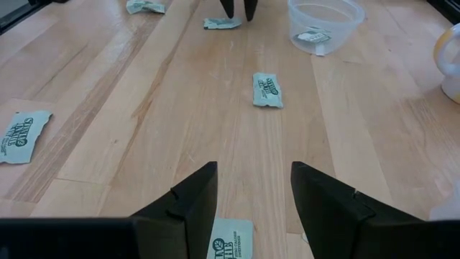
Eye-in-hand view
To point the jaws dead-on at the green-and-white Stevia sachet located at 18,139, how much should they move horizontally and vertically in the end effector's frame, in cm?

left by 20.1cm; down by 2.5cm

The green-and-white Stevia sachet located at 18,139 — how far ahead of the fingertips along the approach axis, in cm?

around 9.7cm

